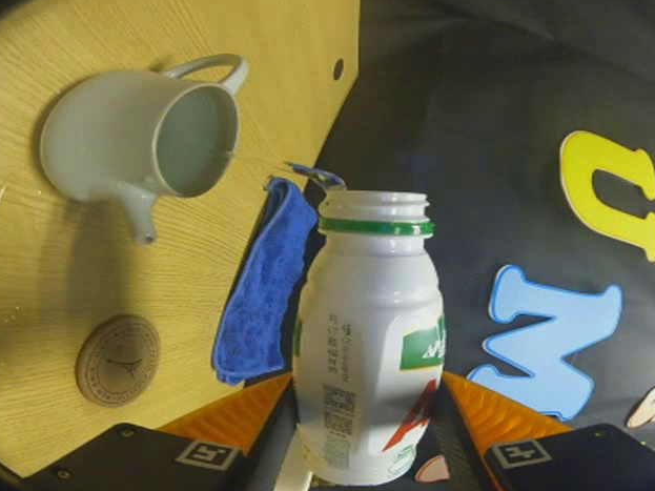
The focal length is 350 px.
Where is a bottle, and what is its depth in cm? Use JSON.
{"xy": [367, 349], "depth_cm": 10.3}
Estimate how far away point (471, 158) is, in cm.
53.8
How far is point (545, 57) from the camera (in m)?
0.504
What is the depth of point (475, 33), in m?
0.527
